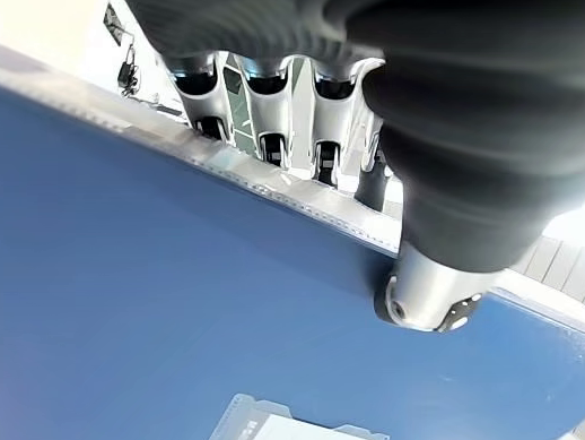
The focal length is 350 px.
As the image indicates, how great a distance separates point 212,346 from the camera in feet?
0.396

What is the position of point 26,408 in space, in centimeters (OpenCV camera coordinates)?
(-9.8, 6.9, 12.7)

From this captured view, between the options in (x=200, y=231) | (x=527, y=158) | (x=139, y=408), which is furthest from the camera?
(x=139, y=408)

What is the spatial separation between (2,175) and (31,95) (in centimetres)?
2.3

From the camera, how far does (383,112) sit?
0.068m

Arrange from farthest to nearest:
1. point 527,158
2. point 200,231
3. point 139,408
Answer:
point 139,408, point 200,231, point 527,158

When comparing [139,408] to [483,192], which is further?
[139,408]

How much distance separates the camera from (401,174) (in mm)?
73

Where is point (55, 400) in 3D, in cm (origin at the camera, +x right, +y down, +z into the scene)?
(-8.6, 6.6, 12.5)

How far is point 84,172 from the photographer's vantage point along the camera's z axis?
0.308ft

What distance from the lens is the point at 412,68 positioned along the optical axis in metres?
0.059

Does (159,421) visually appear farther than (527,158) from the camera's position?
Yes

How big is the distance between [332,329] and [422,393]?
0.156 feet

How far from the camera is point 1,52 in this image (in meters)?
0.107

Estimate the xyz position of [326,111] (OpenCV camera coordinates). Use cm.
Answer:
(1.3, -4.0, 13.4)

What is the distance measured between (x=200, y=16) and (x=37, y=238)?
76 millimetres

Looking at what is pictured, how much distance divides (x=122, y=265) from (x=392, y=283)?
3.21 inches

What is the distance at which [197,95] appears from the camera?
123 mm

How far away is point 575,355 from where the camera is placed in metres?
0.124

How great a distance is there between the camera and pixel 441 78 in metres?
0.056

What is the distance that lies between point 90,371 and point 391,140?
0.123 m

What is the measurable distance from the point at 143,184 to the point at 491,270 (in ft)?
0.296

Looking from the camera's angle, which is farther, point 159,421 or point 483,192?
point 159,421
